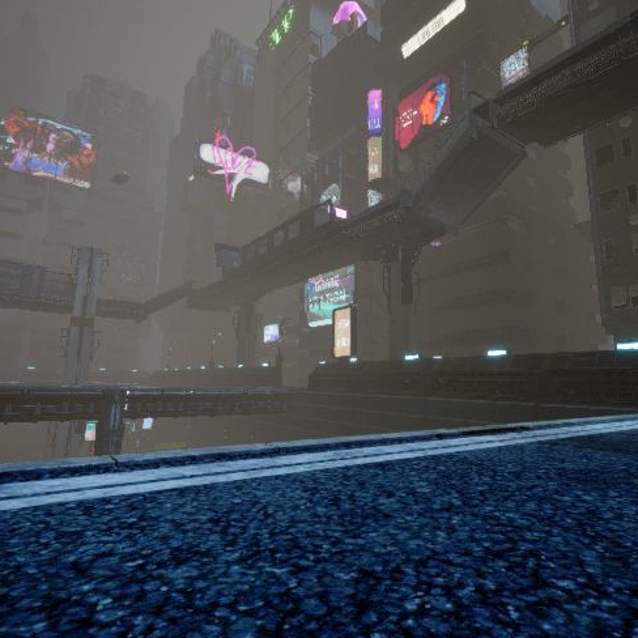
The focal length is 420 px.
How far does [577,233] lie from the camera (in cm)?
3868

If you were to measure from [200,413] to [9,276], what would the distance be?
34645mm

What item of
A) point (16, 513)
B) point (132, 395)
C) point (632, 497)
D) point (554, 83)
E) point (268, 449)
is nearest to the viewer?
point (16, 513)

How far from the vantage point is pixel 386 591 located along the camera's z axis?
46.8 inches

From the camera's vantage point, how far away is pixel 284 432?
34.0 m

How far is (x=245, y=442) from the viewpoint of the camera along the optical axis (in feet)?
131

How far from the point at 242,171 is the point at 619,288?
62771mm

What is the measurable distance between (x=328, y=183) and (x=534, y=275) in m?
30.0

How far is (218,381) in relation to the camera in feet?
157

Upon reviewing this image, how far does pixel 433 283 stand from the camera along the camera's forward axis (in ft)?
119

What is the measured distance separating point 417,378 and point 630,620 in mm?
23192

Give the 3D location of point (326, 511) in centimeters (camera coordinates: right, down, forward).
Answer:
(3, 86, 190)

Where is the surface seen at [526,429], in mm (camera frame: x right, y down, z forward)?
(2842, 1502, 5721)

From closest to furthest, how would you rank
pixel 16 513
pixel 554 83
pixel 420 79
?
pixel 16 513 < pixel 554 83 < pixel 420 79

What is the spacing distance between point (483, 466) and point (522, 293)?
33.4 m

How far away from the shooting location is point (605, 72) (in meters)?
17.7

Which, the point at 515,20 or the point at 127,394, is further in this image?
the point at 515,20

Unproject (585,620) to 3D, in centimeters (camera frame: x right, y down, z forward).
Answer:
(66, 75, 105)

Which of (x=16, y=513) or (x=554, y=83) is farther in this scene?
(x=554, y=83)

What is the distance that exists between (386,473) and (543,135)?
25.5m

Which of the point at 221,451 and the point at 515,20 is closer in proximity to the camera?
the point at 221,451

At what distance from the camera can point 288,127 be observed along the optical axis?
7354 centimetres

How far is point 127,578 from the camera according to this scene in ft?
4.12
